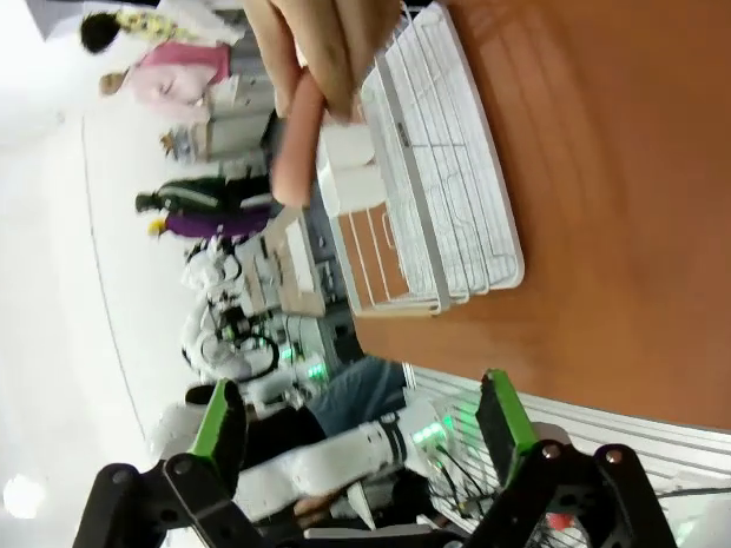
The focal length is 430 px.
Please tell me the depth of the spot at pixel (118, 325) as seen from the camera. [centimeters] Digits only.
459

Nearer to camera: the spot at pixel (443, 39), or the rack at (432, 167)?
spot at pixel (443, 39)

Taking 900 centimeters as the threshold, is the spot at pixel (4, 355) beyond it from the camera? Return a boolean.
false

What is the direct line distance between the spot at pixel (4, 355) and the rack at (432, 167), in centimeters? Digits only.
572

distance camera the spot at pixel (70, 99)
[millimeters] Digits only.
4353

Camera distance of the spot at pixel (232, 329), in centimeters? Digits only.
107

